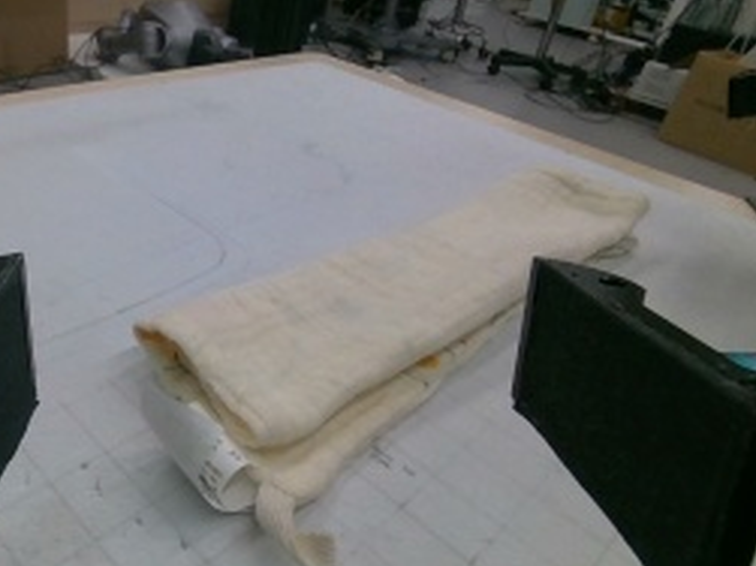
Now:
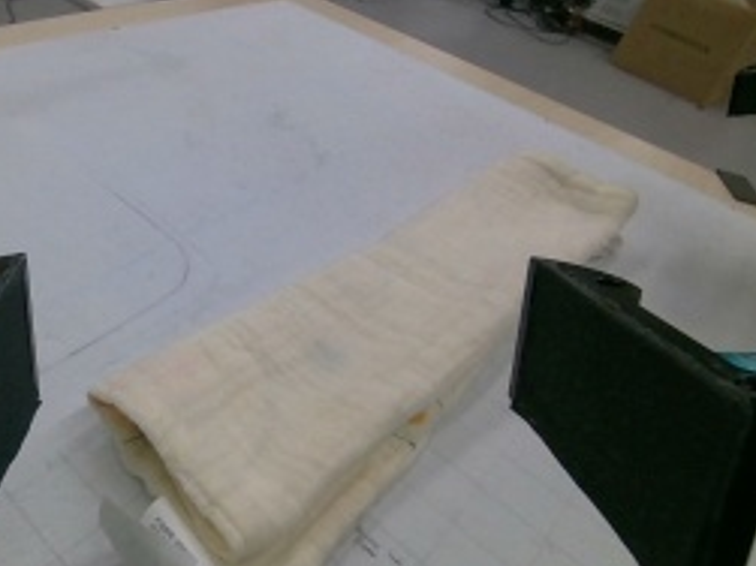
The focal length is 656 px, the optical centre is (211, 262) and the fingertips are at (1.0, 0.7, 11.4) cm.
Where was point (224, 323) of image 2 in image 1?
[255, 283]
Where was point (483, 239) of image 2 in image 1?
[496, 231]
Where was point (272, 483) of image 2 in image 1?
[294, 396]
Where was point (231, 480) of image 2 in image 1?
[258, 390]
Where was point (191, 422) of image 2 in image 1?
[223, 345]
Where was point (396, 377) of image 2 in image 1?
[408, 323]
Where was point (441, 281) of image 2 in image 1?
[453, 258]
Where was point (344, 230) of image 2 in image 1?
[368, 229]
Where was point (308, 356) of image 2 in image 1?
[329, 309]
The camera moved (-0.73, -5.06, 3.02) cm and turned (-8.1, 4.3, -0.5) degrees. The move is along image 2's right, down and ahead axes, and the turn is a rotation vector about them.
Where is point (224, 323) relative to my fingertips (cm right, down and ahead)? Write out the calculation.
Match in image 1: (255, 283)
Lens distortion: small
With the camera's turn undone = (255, 283) rotated by (8.1, -4.3, 0.5) degrees = (206, 190)
Parallax in y = 190 - 323 = -133 px
Pixels from centre = 190 - 262 = -72 px
Depth = (focal length · move down - pixels from centre · move ahead) / parallax = (656 · (-5.06) - (-72) · 3.02) / (-133) = (-3319.36 - (-217.44)) / (-133) = -3101.92 / (-133) = 23.3 cm
Right of the camera = (x - centre x) · depth / focal length = (224 - 211) · 23.3 / 656 = 0.5 cm
Down from the camera = (y - centre y) · depth / focal length = (323 - 262) · 23.3 / 656 = 2.2 cm
Offset = (right, down, depth) - fingertips = (0.5, 2.2, 23.3) - (1.0, 0.7, 11.4) = (-0.5, 1.5, 11.9) cm
Between the fingers? no
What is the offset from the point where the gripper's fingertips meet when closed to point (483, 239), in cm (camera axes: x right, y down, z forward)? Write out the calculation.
Match in image 1: (496, 231)
Lens distortion: small
With the camera's turn undone = (496, 231) rotated by (8.1, -4.3, 0.5) degrees = (444, 141)
Parallax in y = 141 - 239 = -98 px
Pixels from centre = 141 - 262 = -121 px
Depth = (focal length · move down - pixels from centre · move ahead) / parallax = (656 · (-5.06) - (-121) · 3.02) / (-98) = (-3319.36 - (-365.42)) / (-98) = -2953.94 / (-98) = 30.1 cm
Right of the camera = (x - centre x) · depth / focal length = (483 - 211) · 30.1 / 656 = 12.5 cm
Down from the camera = (y - centre y) · depth / focal length = (239 - 262) · 30.1 / 656 = -1.1 cm
Offset = (right, down, depth) - fingertips = (12.5, -1.1, 30.1) - (1.0, 0.7, 11.4) = (11.5, -1.8, 18.7) cm
Between the fingers? no
